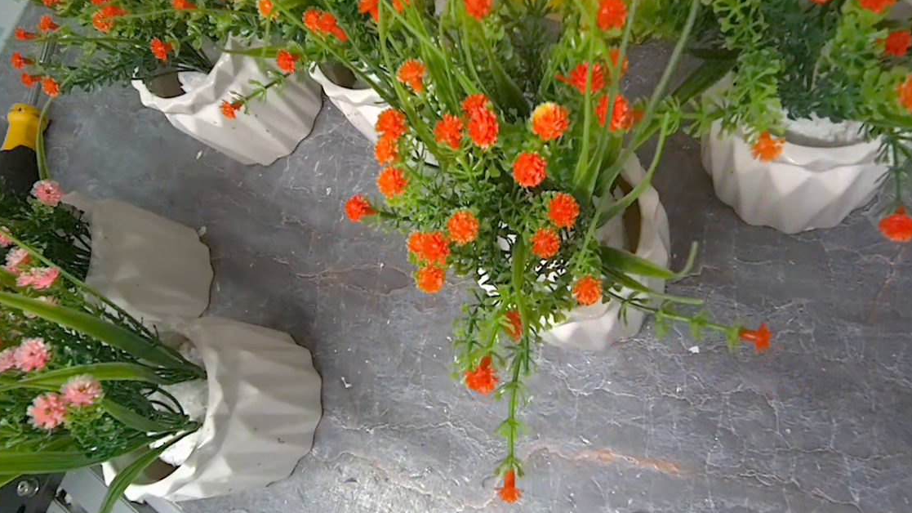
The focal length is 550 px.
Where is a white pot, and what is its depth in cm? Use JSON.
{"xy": [260, 398], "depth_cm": 29.0}
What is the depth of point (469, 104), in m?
0.158
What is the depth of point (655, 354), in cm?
28.8
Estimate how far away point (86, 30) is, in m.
0.274
